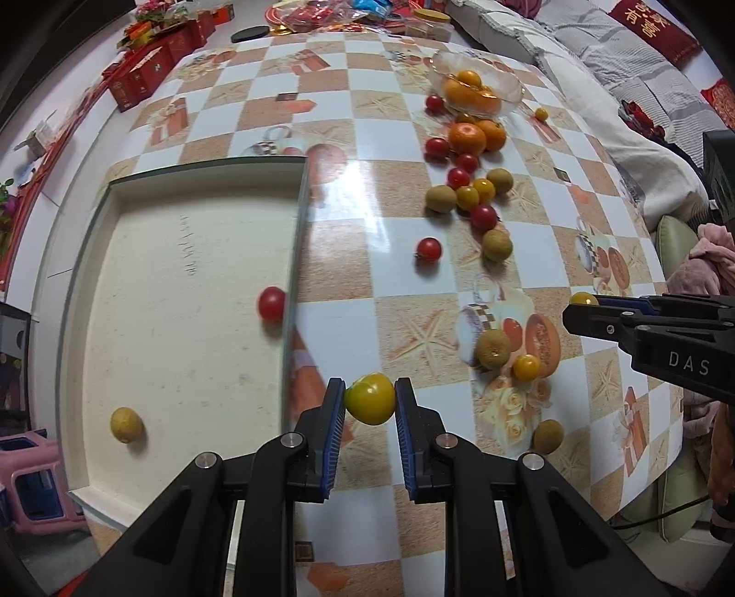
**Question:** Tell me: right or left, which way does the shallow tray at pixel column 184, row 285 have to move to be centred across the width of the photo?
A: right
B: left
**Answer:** A

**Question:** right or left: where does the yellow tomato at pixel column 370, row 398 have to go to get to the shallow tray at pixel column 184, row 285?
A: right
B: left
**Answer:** B

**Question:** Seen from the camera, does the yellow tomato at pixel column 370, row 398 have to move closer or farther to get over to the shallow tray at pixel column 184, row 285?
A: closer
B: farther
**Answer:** B

